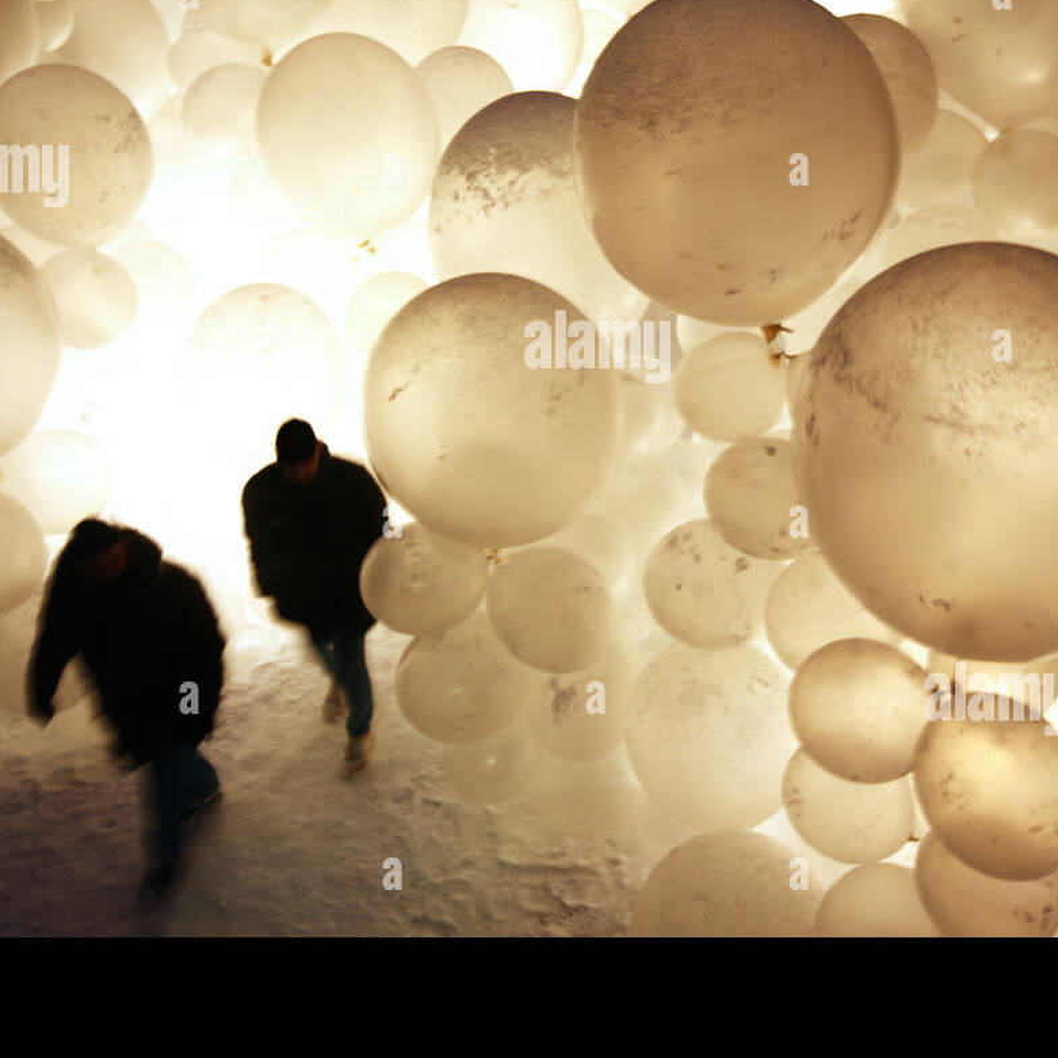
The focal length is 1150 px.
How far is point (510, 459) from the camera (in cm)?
327.2
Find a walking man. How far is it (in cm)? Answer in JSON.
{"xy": [138, 671], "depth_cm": 430.9}
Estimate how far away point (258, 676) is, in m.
5.37
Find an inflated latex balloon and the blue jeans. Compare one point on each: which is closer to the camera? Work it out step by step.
Inflated latex balloon: pixel (995, 453), depth: about 256.9 cm
Blue jeans: pixel (175, 799), depth: about 456.8 cm
Compare the depths: 256.9 < 456.8
Answer: inflated latex balloon
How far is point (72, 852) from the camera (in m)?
4.61
